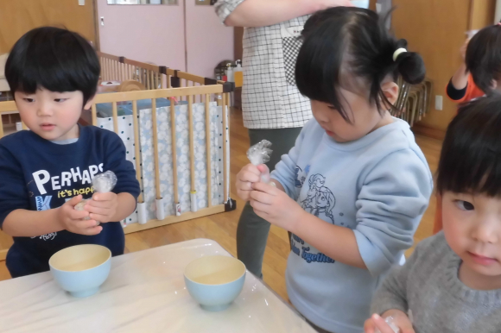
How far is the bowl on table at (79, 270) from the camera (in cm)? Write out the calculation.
Edges: (49, 264), (110, 264)
True size ≈ 10.6 cm
Apparent size = 110 − 49 = 61 px
Focal length ≈ 500 px
Distance from the camera = focal length × true size ÷ apparent size = 500 × 10.6 ÷ 61 = 86.9 cm
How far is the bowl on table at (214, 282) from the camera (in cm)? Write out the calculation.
Edges: (184, 278), (245, 278)
True size ≈ 10.4 cm
Apparent size = 245 − 184 = 61 px
Distance from the camera = focal length × true size ÷ apparent size = 500 × 10.4 ÷ 61 = 85.2 cm
